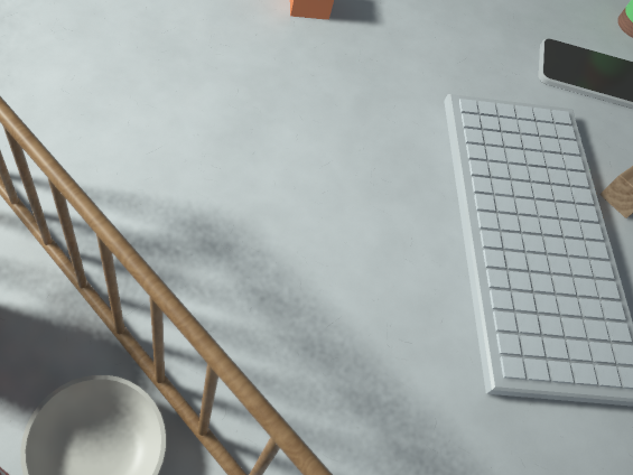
whats closer to the camera the spot at <485, 195> or the bowl located at <93, 447>

The bowl located at <93, 447>

How do the spot at <325, 12> and the spot at <206, 474> compare, which is closer to the camera?

The spot at <206, 474>

What's the distance to the spot at <621, 164> from the camera position? Measure in mm.

Around 652 millimetres

How far into the scene is the spot at <22, 143>, counting from the camera? Measure in mm.

Around 339 millimetres

